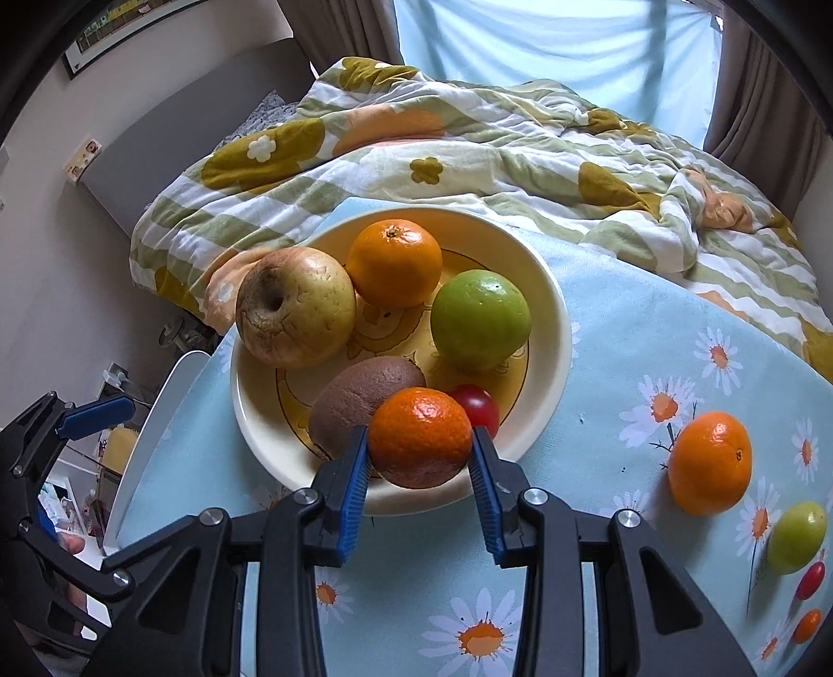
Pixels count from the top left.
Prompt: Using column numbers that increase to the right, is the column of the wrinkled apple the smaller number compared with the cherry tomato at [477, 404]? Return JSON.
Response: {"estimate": "yes"}

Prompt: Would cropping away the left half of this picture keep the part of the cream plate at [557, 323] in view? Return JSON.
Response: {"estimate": "yes"}

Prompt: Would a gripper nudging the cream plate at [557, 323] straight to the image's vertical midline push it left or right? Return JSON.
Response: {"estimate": "left"}

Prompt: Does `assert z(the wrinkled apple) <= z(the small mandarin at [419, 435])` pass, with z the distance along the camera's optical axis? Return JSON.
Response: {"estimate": "no"}

